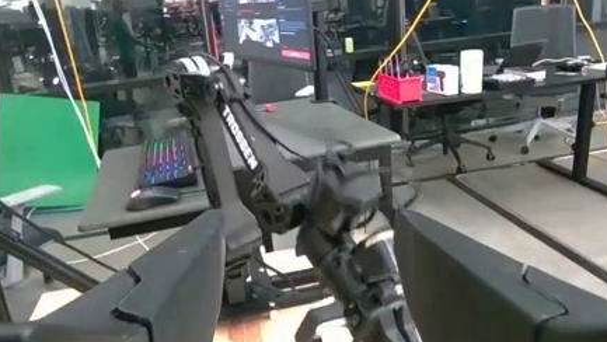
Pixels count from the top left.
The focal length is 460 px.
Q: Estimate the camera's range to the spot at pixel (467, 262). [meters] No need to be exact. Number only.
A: 0.08
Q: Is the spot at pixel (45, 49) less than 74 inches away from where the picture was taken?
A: nope
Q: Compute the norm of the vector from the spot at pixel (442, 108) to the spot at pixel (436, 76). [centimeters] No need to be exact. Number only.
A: 119
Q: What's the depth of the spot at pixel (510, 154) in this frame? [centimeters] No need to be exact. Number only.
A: 398
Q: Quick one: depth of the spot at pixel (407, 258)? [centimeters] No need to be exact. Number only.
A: 10
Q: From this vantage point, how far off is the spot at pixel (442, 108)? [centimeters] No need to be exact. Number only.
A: 376
